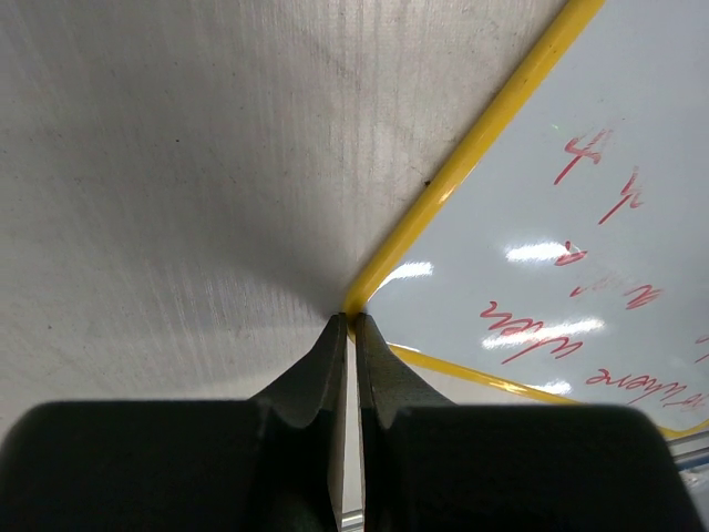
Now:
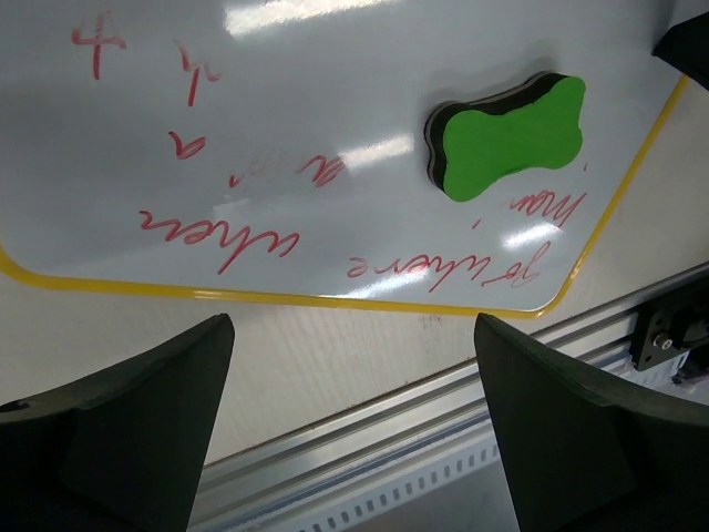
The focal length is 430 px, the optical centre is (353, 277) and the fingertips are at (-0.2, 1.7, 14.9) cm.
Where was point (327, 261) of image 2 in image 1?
[582, 368]
